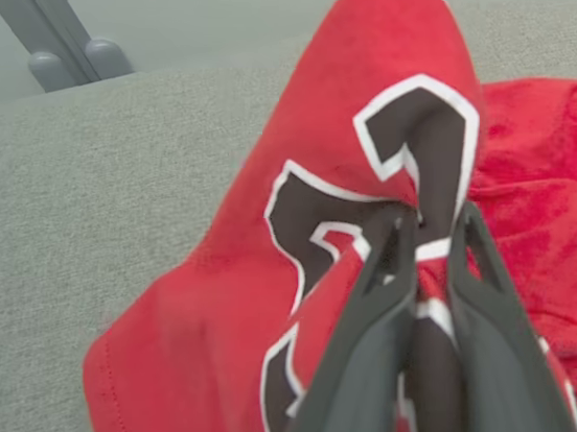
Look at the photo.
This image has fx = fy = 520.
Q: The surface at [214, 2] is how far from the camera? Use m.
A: 0.639 m
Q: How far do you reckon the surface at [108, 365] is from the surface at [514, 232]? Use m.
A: 0.180 m
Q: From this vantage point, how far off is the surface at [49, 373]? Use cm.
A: 26.2 cm
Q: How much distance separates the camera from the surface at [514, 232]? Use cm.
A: 19.5 cm
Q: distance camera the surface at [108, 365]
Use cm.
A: 24.6 cm
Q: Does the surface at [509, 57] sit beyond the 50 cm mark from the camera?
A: No
